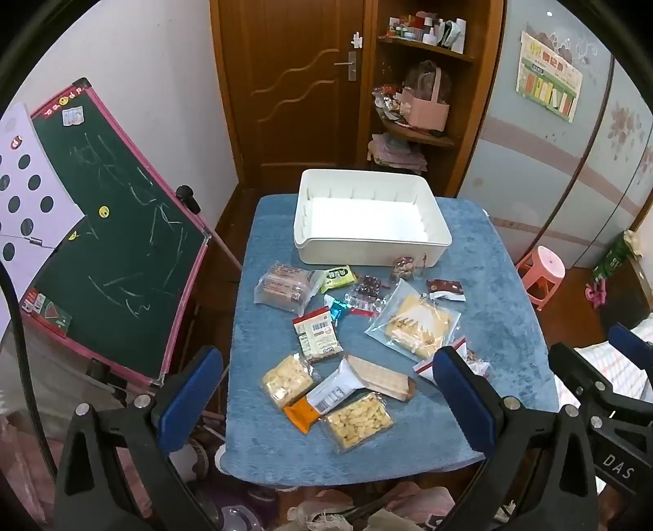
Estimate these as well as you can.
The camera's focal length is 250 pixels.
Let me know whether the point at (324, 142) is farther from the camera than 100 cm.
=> Yes.
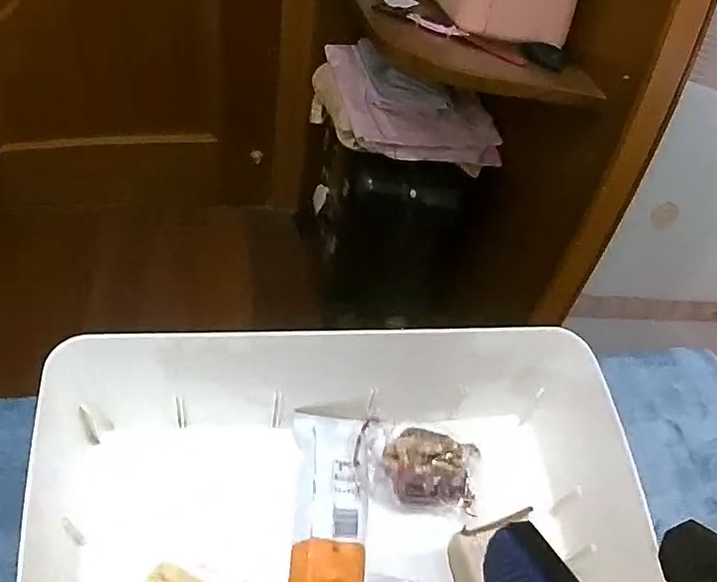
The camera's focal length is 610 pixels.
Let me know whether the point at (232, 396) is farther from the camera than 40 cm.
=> No.
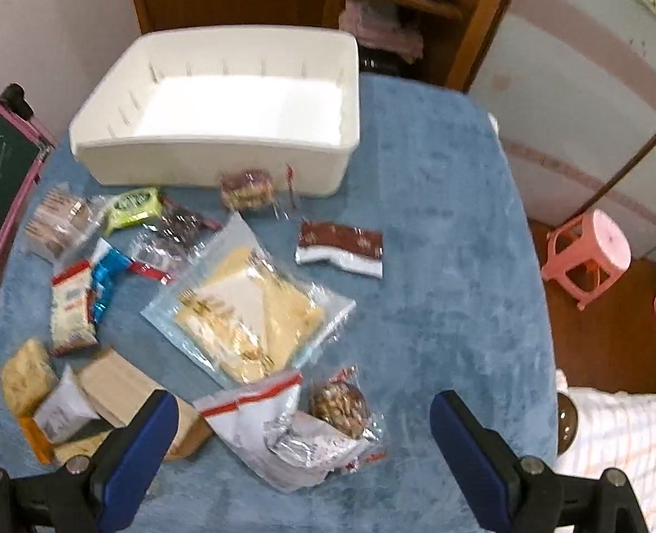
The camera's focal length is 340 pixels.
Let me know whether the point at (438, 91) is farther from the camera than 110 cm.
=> No.
